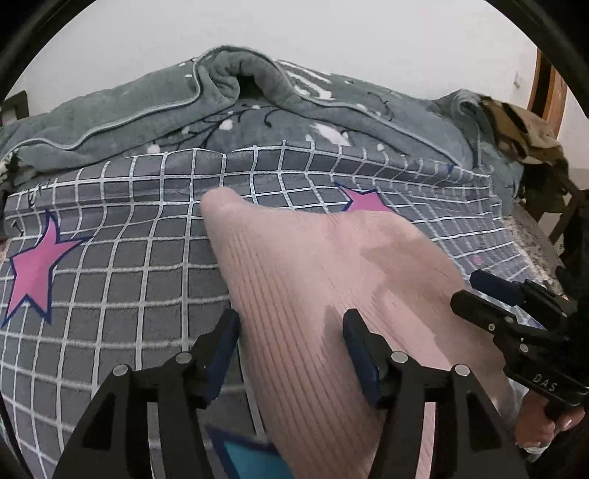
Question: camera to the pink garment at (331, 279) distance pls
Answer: approx. 15.1 centimeters

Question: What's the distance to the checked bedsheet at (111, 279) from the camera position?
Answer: approx. 16.6 centimeters

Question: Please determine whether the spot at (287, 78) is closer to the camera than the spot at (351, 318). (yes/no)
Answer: no

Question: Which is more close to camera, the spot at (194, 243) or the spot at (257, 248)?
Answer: the spot at (257, 248)

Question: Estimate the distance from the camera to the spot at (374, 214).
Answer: approx. 23.1 centimeters

